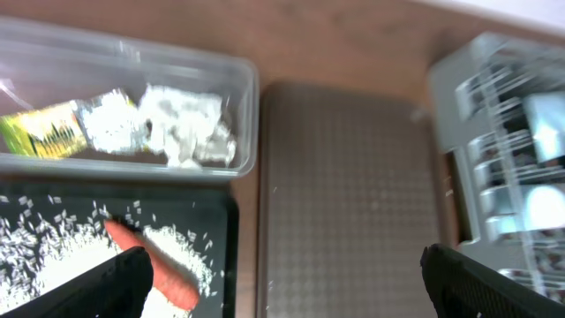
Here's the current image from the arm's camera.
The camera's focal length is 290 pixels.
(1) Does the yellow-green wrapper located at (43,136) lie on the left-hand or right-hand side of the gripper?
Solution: Left.
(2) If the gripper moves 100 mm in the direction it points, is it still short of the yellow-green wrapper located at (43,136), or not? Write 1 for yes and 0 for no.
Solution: 1
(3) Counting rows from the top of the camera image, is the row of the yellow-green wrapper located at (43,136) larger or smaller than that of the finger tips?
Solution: Smaller.
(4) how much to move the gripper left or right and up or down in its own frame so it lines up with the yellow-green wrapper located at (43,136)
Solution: Left by 265 mm and down by 43 mm.
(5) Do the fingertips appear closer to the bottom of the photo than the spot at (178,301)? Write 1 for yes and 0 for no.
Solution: 0.
